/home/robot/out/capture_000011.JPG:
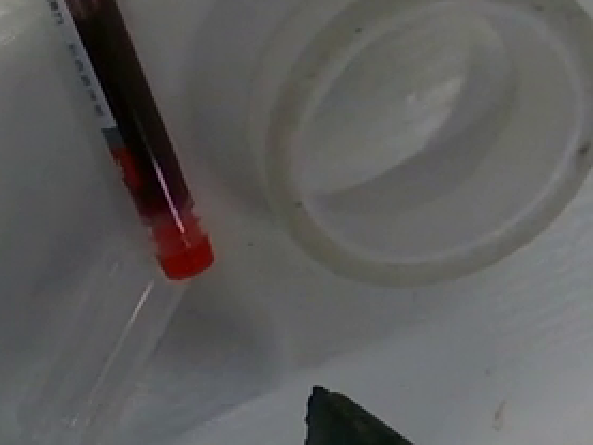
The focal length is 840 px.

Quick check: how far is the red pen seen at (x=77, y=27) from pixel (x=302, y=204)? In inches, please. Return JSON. {"value_in": 1.7}
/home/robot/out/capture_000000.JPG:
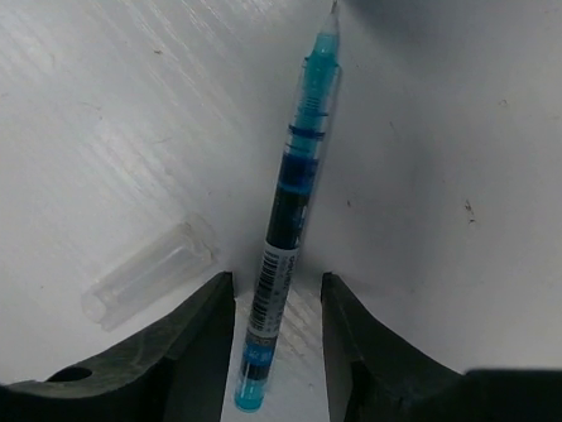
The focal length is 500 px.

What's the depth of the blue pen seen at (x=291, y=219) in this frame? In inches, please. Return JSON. {"value_in": 5.4}
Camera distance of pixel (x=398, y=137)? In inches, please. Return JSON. {"value_in": 5.2}
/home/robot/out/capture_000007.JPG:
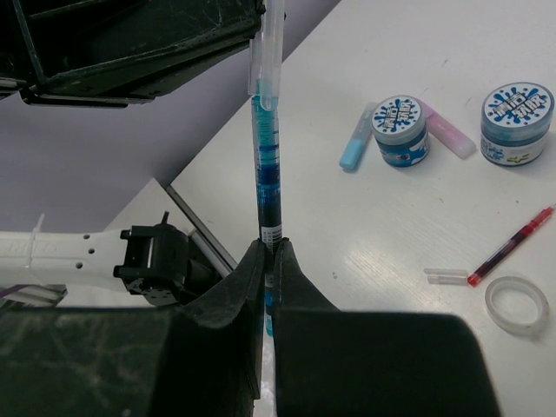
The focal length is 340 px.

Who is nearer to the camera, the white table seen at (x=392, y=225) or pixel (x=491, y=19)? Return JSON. {"value": "white table seen at (x=392, y=225)"}
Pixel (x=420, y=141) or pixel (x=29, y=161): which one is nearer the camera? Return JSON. {"value": "pixel (x=420, y=141)"}
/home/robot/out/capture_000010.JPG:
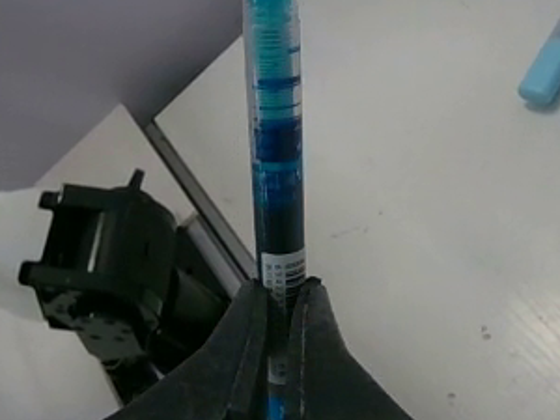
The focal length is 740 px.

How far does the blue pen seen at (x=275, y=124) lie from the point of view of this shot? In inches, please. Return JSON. {"value_in": 5.0}
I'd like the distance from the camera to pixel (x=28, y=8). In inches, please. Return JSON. {"value_in": 25.0}
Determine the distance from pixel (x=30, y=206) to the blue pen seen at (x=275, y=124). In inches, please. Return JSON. {"value_in": 12.7}
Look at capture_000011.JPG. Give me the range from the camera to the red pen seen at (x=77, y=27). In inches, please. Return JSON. {"value_in": 4.9}
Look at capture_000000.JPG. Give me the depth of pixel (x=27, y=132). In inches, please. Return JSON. {"value_in": 5.4}
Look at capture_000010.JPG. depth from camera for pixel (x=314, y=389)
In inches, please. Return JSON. {"value_in": 3.6}
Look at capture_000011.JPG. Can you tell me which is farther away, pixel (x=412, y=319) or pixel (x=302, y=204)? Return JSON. {"value": "pixel (x=412, y=319)"}
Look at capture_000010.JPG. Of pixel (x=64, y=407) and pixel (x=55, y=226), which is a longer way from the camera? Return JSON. {"value": "pixel (x=64, y=407)"}
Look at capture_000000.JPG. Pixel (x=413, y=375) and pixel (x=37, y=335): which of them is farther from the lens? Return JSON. {"value": "pixel (x=37, y=335)"}
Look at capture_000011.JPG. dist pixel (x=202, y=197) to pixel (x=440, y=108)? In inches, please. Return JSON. {"value_in": 1.6}
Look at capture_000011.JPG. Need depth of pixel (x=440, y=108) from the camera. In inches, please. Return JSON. {"value_in": 5.7}
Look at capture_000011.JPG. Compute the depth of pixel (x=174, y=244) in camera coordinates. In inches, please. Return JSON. {"value_in": 5.5}
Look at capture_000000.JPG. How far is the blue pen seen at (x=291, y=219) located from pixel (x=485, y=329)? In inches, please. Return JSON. {"value_in": 2.8}
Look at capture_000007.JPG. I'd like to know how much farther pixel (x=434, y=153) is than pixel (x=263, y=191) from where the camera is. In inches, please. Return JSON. {"value_in": 12.3}
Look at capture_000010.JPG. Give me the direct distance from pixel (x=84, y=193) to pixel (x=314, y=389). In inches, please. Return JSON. {"value_in": 13.9}
